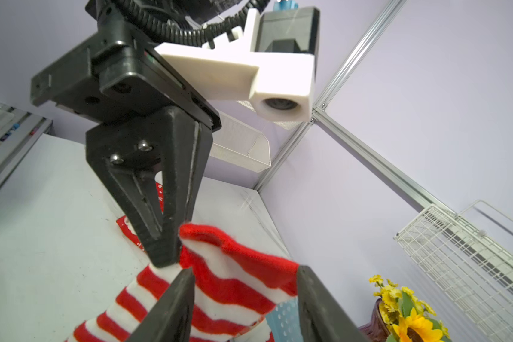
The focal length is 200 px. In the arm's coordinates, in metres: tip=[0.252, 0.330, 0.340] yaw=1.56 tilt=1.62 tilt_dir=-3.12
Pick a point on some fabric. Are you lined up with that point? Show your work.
Fabric: at (230, 291)
Spot straight below the gripper: (232, 293)
Gap right in the image ≈ 0.000 m
Gap up in the image ≈ 0.002 m
Image right, in the arm's axes = (cos(yaw), sin(yaw)) = (cos(1.56), sin(1.56)) = (0.011, 1.000)
Image up, in the arm's axes = (-sin(yaw), cos(yaw)) = (-1.000, 0.011)
Move = gap right · image right + gap up · image up = 0.000 · (0.011, 1.000) + 0.002 · (-1.000, 0.011) = (-0.002, 0.000) m
Goal = tip + move = (0.252, 0.330) + (-0.002, 0.000) = (0.250, 0.330) m
Distance to move = √((-0.002)² + 0.000²) = 0.002 m
Lined up (within 0.02 m)? 0.002 < 0.02, so yes
